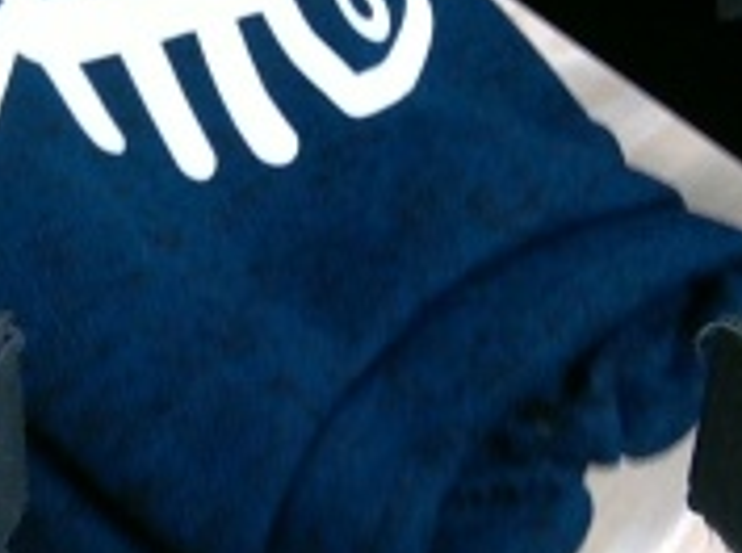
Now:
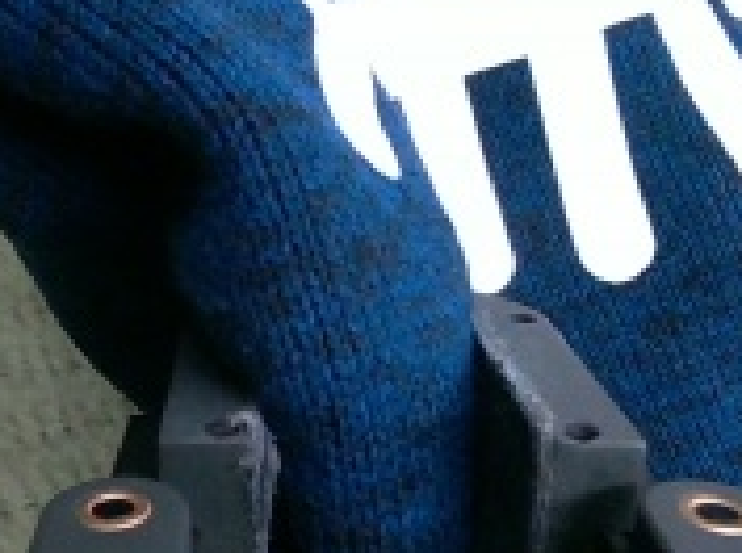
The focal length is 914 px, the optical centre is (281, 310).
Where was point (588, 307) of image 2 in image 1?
moved
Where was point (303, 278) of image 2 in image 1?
moved
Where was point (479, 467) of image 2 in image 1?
on the gripper
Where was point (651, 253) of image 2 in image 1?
moved
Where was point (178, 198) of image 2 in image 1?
moved
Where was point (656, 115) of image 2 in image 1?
moved
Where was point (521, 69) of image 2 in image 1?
moved
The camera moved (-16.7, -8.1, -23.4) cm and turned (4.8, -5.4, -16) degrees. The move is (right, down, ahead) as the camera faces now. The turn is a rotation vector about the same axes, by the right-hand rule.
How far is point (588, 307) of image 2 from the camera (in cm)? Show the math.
Match in image 1: it moved, so can't triangulate
Depth ≈ 12.3 cm
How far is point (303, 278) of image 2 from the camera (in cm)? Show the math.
Match in image 1: it moved, so can't triangulate
Depth ≈ 8.1 cm
